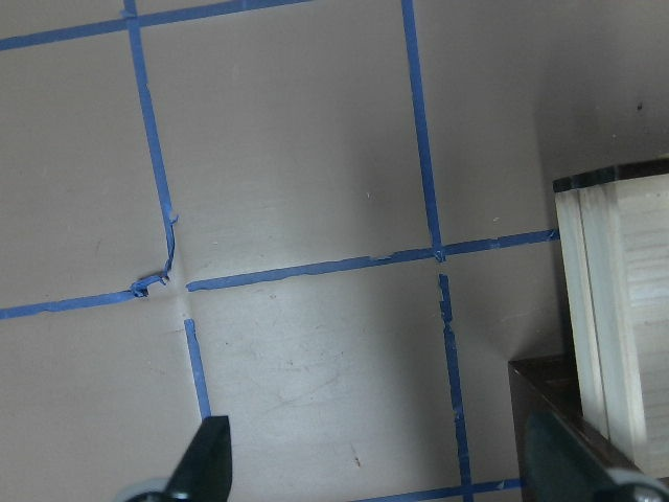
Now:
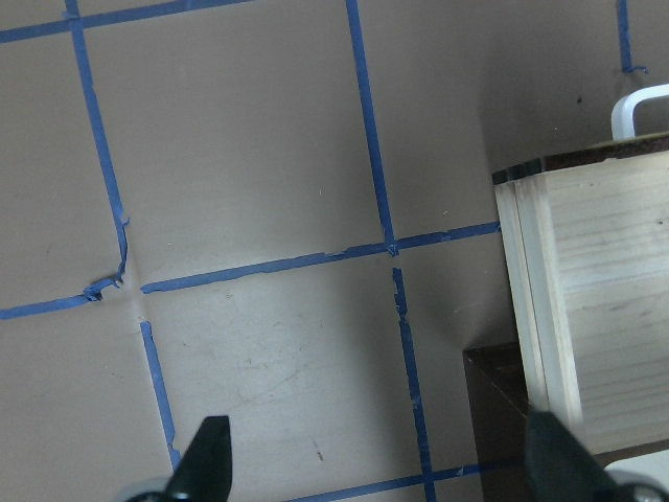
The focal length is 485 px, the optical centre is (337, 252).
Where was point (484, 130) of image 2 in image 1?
[539, 135]
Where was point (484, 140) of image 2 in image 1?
[538, 146]
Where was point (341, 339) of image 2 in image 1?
[383, 344]
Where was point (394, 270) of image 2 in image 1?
[440, 276]
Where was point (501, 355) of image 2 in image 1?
[551, 368]
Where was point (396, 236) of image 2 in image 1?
[444, 242]
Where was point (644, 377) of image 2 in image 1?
out of view
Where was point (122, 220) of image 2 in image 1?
[171, 217]
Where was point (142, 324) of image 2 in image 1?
[186, 322]
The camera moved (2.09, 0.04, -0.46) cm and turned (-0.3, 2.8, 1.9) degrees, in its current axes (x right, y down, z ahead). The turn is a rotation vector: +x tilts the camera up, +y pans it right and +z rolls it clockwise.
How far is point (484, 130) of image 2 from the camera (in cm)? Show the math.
Match in image 1: (539, 135)
Lens distortion: small
With the camera's turn undone = (539, 135) rotated by (0.3, -2.8, -1.9) degrees = (508, 128)
Parallax in x = 508 - 484 = 24 px
Pixels from centre = 508 - 337 = 171 px
Depth = (focal length · move right - pixels from centre · move ahead) / parallax = (485 · 2.09 - 171 · (-0.46)) / 24 = (1013.65 - (-78.66)) / 24 = 1092.31 / 24 = 45.5 cm
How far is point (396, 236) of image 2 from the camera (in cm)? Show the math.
Match in image 1: (444, 242)
Lens distortion: small
With the camera's turn undone = (444, 242) rotated by (0.3, -2.8, -1.9) degrees = (419, 236)
Parallax in x = 419 - 396 = 23 px
Pixels from centre = 419 - 337 = 82 px
Depth = (focal length · move right - pixels from centre · move ahead) / parallax = (485 · 2.09 - 82 · (-0.46)) / 23 = (1013.65 - (-37.72)) / 23 = 1051.37 / 23 = 45.7 cm
